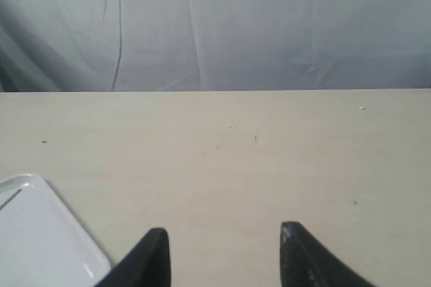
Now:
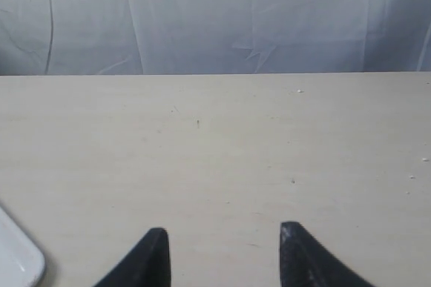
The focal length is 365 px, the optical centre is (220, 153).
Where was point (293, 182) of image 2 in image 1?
[355, 203]
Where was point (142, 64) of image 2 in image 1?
[201, 81]
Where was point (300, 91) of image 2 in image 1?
[362, 108]
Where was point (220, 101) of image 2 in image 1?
[278, 117]
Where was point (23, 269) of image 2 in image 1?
[91, 275]
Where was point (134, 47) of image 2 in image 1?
[194, 64]
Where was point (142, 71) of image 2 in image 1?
[200, 87]
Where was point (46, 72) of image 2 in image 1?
[113, 88]
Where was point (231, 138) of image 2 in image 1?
[289, 155]
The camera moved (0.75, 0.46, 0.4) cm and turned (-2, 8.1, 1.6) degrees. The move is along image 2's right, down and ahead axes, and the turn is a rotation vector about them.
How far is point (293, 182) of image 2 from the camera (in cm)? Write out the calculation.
Match in image 1: (355, 203)
Lens distortion: small
With the camera's turn undone = (355, 203) rotated by (2, -8.1, -1.6) degrees = (300, 185)
Disparity in x = 300 - 293 = 7 px, too small to triangulate
Depth ~ 40.5 cm
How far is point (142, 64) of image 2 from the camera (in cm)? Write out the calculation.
Match in image 1: (201, 81)
Lens distortion: small
With the camera's turn undone = (201, 81) rotated by (2, -8.1, -1.6) degrees = (146, 68)
Disparity in x = 146 - 142 = 4 px, too small to triangulate
Depth ~ 78.5 cm
